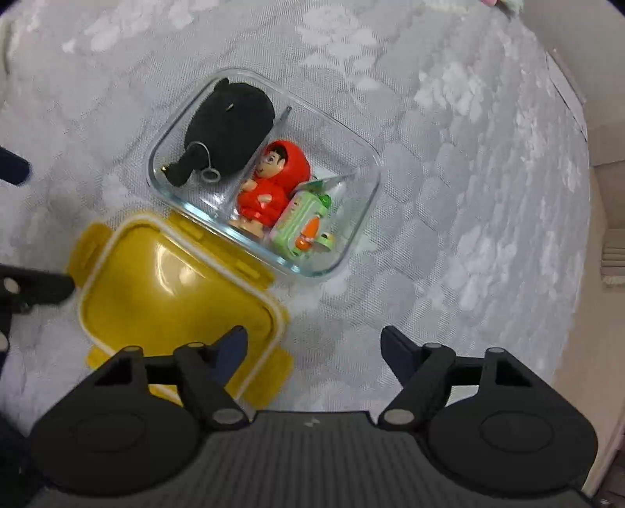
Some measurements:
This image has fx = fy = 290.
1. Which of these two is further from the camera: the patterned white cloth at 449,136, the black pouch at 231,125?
the patterned white cloth
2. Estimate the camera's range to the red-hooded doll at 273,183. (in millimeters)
232 millimeters
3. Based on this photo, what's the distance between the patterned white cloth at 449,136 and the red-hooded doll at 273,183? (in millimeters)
282 millimeters
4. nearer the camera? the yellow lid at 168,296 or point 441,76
the yellow lid at 168,296
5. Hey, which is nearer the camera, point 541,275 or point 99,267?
point 99,267
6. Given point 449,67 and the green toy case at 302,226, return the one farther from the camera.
point 449,67
